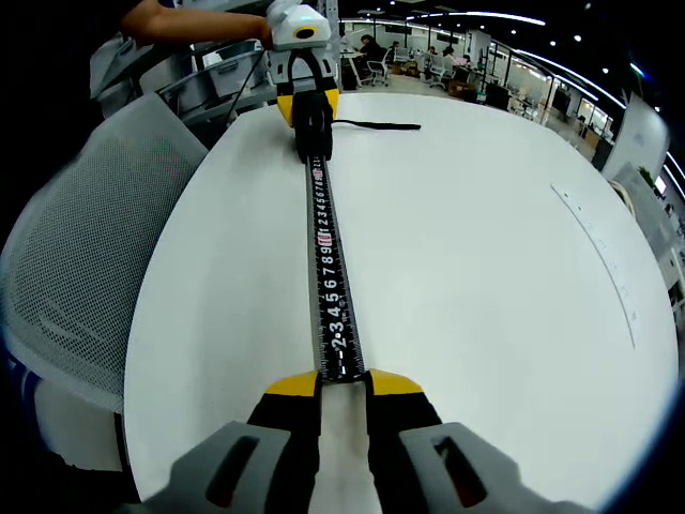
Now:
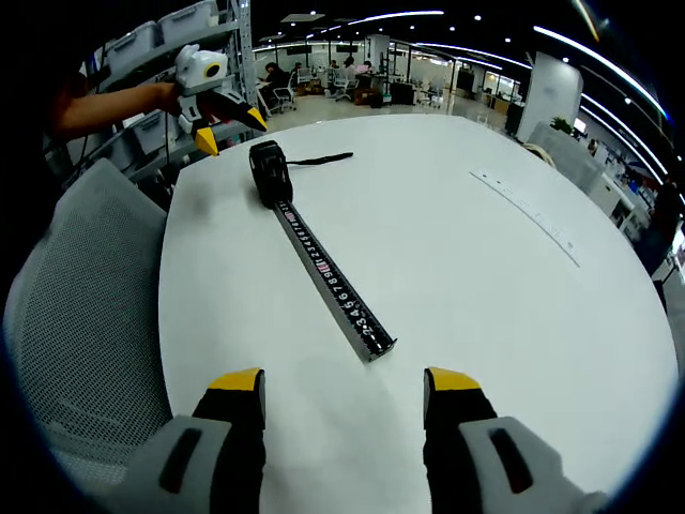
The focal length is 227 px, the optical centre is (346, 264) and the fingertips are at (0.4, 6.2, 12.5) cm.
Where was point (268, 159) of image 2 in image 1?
[308, 107]
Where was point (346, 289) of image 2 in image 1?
[338, 276]
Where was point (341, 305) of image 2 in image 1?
[321, 295]
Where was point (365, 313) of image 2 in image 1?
[347, 317]
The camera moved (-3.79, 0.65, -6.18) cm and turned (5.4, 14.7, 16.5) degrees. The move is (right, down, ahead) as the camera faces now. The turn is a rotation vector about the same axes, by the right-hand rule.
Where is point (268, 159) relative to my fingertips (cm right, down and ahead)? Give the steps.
In image 1: (308, 107)
Lens distortion: significant, but it mostly cancels in the depth
Corrected for the turn = (308, 107) rotated by (-5.4, -14.7, -16.5) degrees = (205, 149)
Shift in x = 205 - 268 = -63 px
Pixels from centre = 205 - 346 = -141 px
Depth = (focal length * move right - pixels from centre * move ahead) / shift = (227 * (-3.79) - (-141) * (-6.18)) / (-63) = (-860.33 - 871.38) / (-63) = -1731.71 / (-63) = 27.5 cm
Right of the camera: about -10.8 cm
Down from the camera: about -14.5 cm
Offset = (right, down, depth) - fingertips = (-10.8, -14.5, 27.5) - (0.4, 6.2, 12.5) = (-11.2, -20.7, 15.0) cm
Between the fingers? no
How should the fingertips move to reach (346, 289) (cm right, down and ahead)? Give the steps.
In image 1: (338, 276)
Lens distortion: small
Corrected for the turn = (338, 276) rotated by (-5.4, -14.7, -16.5) degrees = (285, 309)
Shift in x = 285 - 346 = -61 px
Pixels from centre = 285 - 346 = -61 px
Depth = (focal length * move right - pixels from centre * move ahead) / shift = (227 * (-3.79) - (-61) * (-6.18)) / (-61) = (-860.33 - 376.98) / (-61) = -1237.31 / (-61) = 20.3 cm
Right of the camera = (x - centre x) * depth / focal length = (346 - 346) * 20.3 / 227 = 0.0 cm
Down from the camera = (y - centre y) * depth / focal length = (289 - 264) * 20.3 / 227 = 2.2 cm
Offset = (right, down, depth) - fingertips = (0.0, 2.2, 20.3) - (0.4, 6.2, 12.5) = (-0.4, -4.0, 7.8) cm
Between the fingers? no
